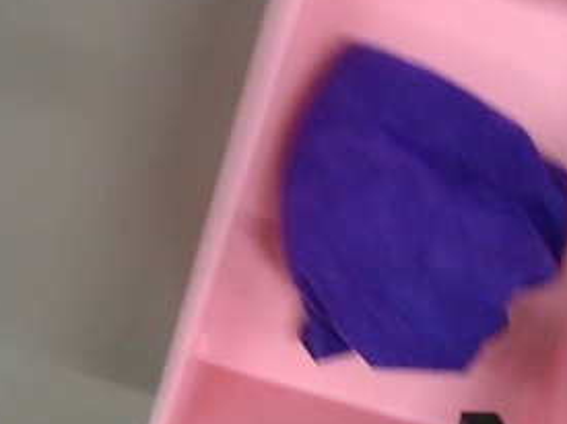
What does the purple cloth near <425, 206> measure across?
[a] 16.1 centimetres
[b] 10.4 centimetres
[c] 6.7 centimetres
[a] 16.1 centimetres
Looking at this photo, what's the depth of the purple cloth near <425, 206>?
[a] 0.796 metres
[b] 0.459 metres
[b] 0.459 metres
